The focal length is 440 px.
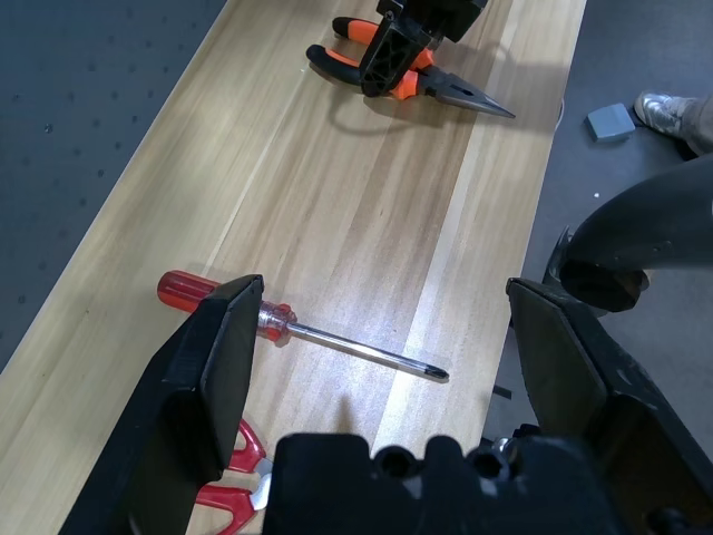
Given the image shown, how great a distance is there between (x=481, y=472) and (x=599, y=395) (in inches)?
1.32

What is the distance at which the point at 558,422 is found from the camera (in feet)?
0.303

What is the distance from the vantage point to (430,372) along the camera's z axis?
24.4 centimetres

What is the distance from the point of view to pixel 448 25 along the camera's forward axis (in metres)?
0.248

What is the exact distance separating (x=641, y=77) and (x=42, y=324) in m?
1.258

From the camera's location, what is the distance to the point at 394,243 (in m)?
0.277

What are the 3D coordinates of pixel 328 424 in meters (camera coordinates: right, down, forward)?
(-0.014, 0.087, 0.244)

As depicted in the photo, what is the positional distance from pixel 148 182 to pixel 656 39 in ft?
4.162

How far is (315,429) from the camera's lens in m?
0.244

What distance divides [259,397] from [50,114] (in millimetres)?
205

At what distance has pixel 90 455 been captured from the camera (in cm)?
24.9

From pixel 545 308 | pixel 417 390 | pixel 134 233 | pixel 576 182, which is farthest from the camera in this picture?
pixel 576 182

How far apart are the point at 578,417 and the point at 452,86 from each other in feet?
0.875

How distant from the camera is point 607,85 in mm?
1029

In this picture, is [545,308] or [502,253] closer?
[545,308]

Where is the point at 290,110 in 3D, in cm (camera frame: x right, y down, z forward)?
(-4.7, -11.5, 32.2)

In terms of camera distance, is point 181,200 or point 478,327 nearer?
point 478,327

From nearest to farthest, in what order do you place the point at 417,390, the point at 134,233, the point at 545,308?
the point at 545,308 → the point at 417,390 → the point at 134,233

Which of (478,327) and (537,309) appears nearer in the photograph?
(537,309)

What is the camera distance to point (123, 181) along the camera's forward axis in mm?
315

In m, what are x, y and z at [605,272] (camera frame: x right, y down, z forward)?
(0.262, 0.006, 0.452)

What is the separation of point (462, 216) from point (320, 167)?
0.102 meters

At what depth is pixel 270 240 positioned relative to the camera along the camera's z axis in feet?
0.943
